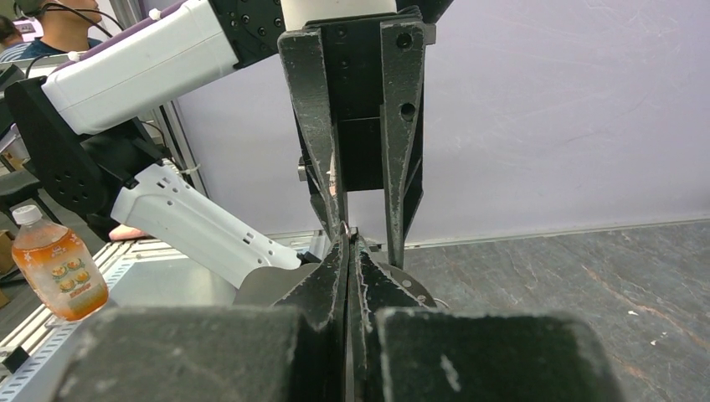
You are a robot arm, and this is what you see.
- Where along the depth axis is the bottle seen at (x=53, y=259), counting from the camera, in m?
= 0.549
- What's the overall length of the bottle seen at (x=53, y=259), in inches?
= 7.8
